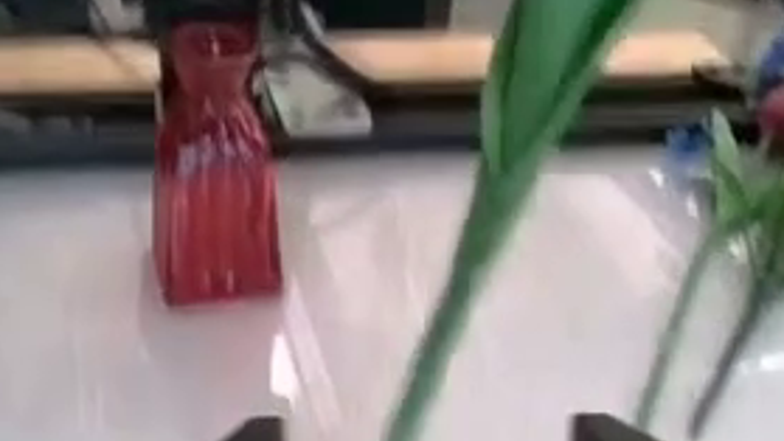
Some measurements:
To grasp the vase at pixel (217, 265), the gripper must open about 4.8cm.
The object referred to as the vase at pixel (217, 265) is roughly 11.5cm long.
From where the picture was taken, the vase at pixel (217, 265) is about 39.3cm away.
